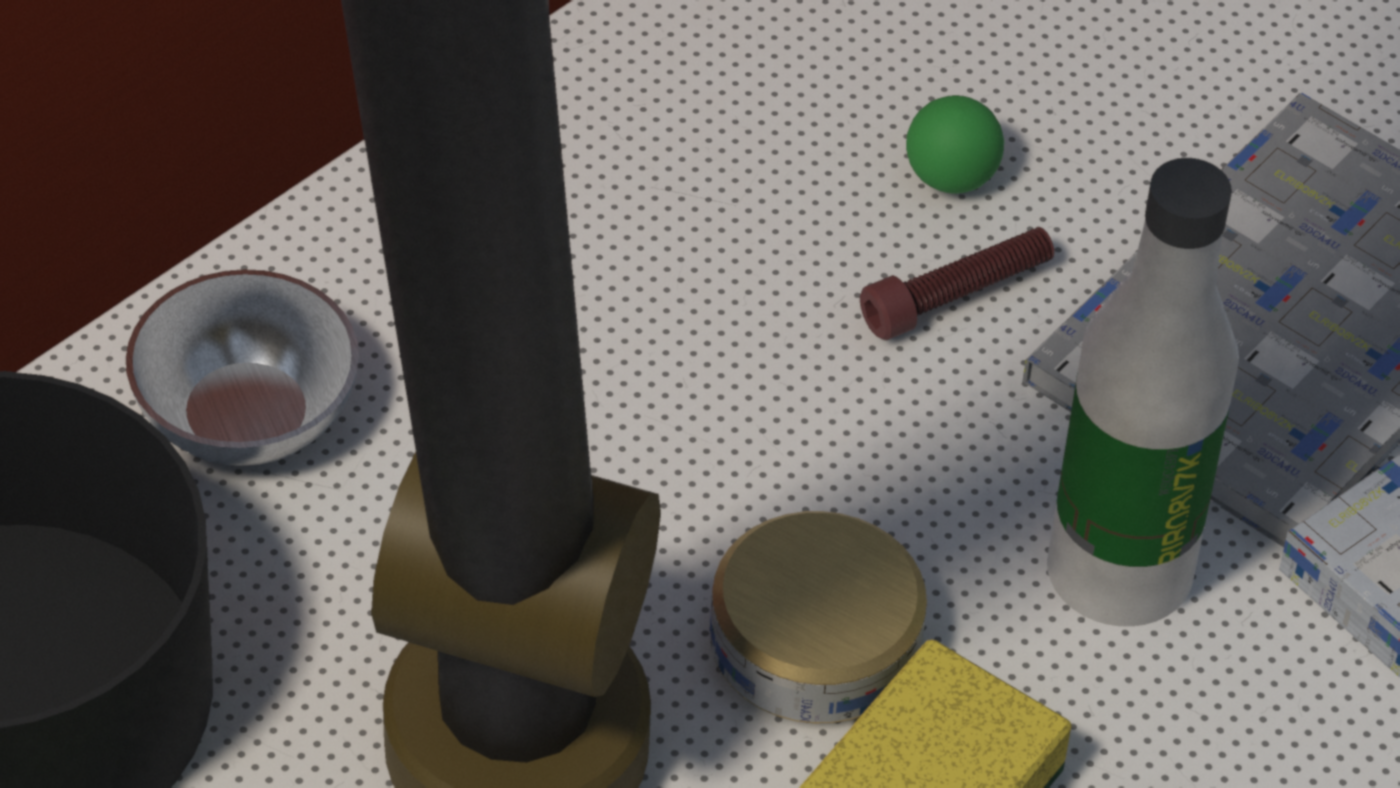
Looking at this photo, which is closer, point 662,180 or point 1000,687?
point 1000,687

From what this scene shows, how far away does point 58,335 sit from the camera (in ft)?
7.273

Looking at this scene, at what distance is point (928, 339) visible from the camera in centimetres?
180.7

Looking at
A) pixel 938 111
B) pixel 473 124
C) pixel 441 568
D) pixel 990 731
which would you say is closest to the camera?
pixel 473 124

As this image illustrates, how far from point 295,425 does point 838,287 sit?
243 millimetres

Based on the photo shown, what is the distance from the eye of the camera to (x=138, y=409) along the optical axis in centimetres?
176.7

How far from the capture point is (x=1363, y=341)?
179.4 centimetres

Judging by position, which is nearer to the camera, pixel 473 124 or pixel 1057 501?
pixel 473 124

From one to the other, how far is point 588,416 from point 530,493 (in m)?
0.309

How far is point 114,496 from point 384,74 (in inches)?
19.09

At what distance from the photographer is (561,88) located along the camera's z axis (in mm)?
1892

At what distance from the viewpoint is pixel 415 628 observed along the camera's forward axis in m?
1.554

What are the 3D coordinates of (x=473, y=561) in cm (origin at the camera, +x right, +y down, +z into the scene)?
(-8.0, 6.0, 151.0)

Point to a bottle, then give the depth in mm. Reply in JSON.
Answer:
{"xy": [1149, 413], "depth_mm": 1610}

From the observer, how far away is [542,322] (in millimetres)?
1378

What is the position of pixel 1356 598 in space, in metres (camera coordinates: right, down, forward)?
(0.262, 0.082, 1.698)

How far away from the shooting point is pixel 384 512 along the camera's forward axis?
1.738 meters

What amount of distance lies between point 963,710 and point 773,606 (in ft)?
0.284

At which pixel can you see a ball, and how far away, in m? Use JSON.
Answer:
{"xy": [955, 144], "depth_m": 1.828}
